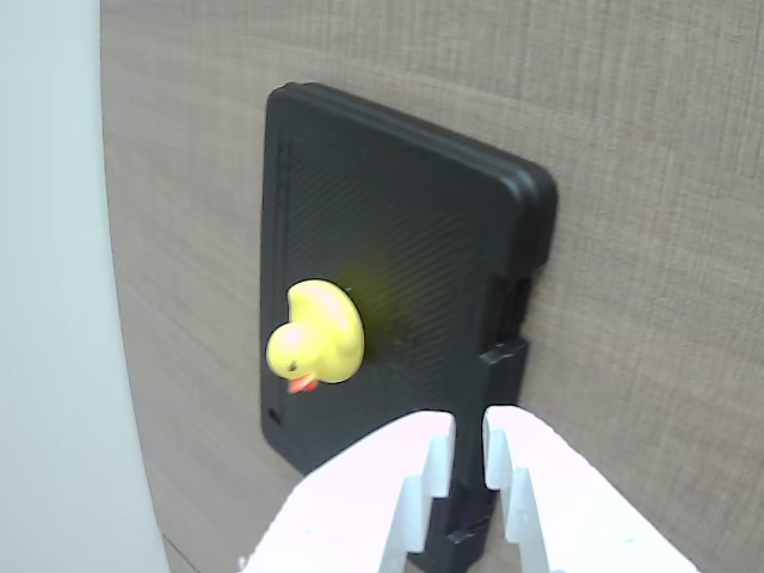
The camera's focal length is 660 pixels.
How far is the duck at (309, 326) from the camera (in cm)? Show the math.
Real size ≈ 3.4 cm
Edges: (298, 283), (325, 382)
Size in pixels = √((325 − 298)² + (382 − 283)²) = 103 px
Distance from the camera = focal length × real size ÷ size in pixels = 660 × 3.4 ÷ 103 = 21.8 cm
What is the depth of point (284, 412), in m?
0.260
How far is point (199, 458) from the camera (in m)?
0.360
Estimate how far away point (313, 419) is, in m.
0.247
